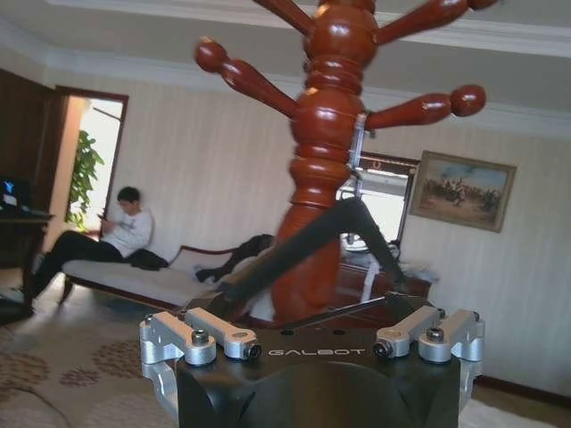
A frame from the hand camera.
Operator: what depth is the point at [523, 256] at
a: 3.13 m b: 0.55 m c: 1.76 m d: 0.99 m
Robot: a
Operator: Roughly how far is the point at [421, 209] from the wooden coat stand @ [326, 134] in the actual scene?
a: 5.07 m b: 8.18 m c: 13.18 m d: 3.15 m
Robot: d
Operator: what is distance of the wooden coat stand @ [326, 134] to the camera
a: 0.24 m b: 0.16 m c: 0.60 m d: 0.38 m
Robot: d
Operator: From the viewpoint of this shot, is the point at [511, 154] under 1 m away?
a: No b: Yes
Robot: a
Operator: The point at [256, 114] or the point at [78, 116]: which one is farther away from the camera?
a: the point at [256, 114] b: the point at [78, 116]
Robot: b
